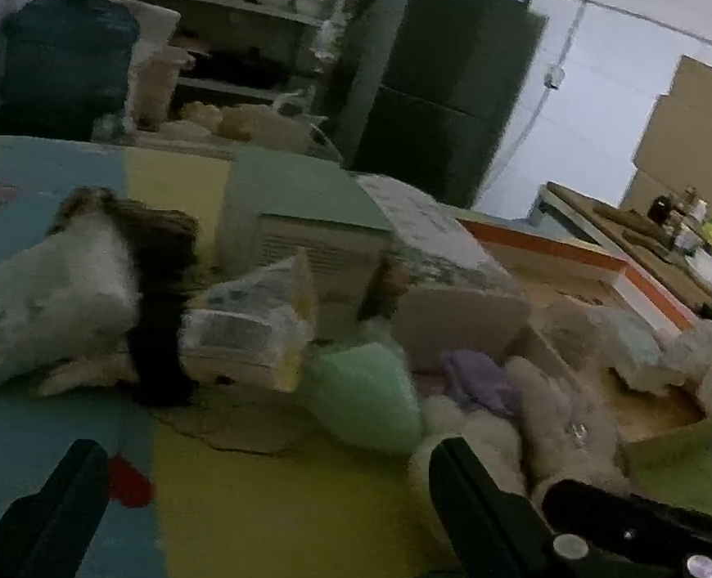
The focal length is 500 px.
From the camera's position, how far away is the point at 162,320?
6.67 inches

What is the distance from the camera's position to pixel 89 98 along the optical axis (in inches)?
30.88

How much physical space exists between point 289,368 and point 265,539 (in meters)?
0.060

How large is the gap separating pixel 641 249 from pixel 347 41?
5.208 ft

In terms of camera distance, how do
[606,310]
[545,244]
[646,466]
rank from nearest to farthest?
[646,466]
[606,310]
[545,244]

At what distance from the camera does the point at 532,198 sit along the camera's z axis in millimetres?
2130

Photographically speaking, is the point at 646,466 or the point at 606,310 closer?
the point at 646,466

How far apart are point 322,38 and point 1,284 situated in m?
1.940

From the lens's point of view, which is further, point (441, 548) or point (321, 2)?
point (321, 2)

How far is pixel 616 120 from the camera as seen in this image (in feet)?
5.658

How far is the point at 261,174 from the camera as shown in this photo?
0.787ft

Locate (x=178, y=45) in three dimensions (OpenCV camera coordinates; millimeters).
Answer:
(-651, -959, 1696)

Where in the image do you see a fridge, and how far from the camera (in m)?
(442,98), 1.998 m

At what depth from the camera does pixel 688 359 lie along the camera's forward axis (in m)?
0.336

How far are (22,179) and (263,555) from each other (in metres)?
0.301

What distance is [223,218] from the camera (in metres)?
0.262

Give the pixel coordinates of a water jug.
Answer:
(65, 65)

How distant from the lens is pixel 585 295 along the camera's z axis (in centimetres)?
45.7

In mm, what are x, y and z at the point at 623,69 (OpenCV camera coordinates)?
(1102, -871, 1669)
